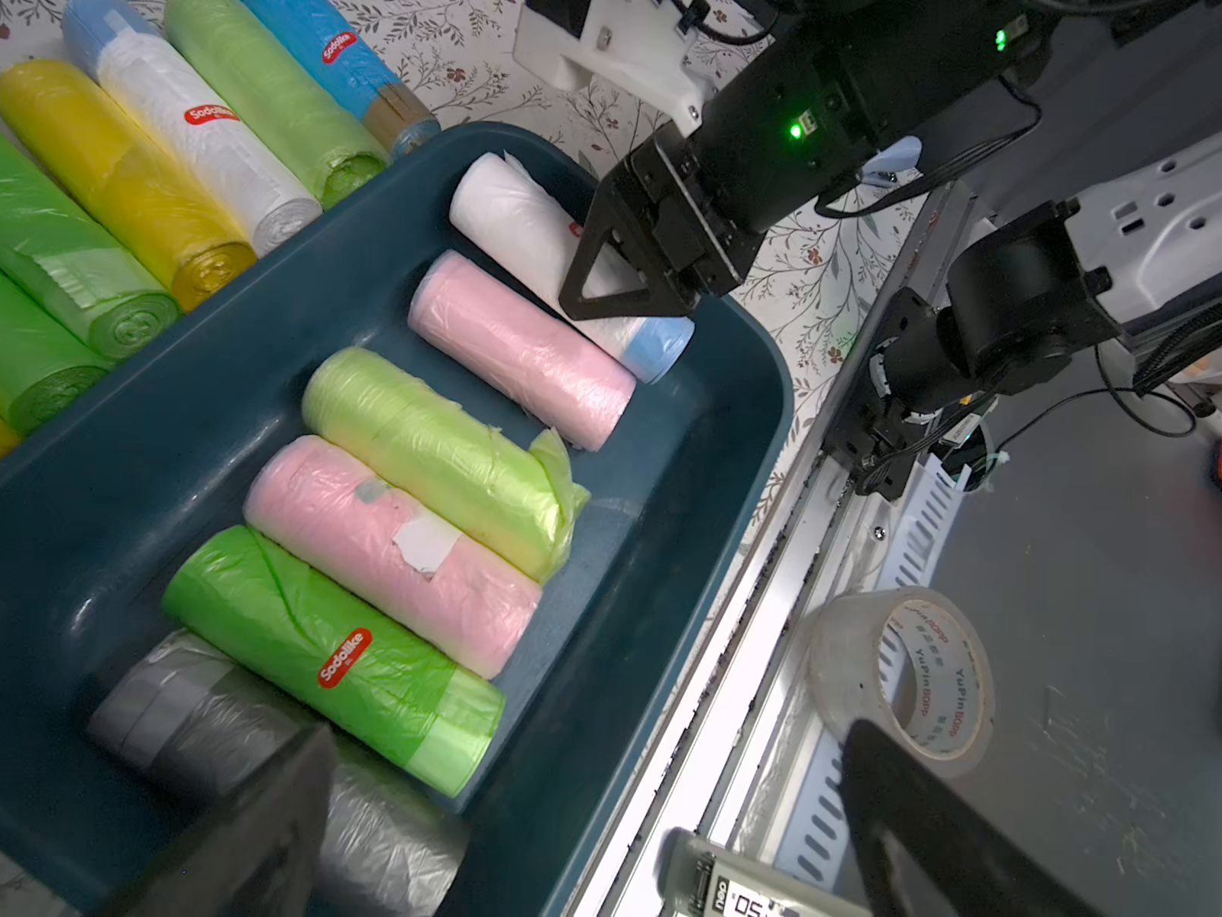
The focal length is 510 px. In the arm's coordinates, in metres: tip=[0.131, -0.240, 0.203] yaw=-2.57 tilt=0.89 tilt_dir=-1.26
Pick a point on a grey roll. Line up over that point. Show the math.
Grey roll: at (208, 714)
Going straight down, the gripper lands at: (482, 706)
Offset right in the picture ≈ -0.104 m
Offset up in the picture ≈ -0.001 m
Picture right, in the arm's axes = (cos(yaw), sin(yaw)) = (cos(-2.57), sin(-2.57)) = (-0.841, -0.541)
Picture up, in the arm's axes = (-sin(yaw), cos(yaw)) = (0.541, -0.841)
Move = offset right × picture right + offset up × picture up = -0.104 × (-0.841, -0.541) + (-0.001) × (0.541, -0.841) = (0.087, 0.057) m
Target = tip + move = (0.131, -0.240) + (0.087, 0.057) = (0.218, -0.183) m
Length of the move = √(0.087² + 0.057²) = 0.104 m
Lined up before the move (within 0.02 m)? 0.104 ≥ 0.02, so no
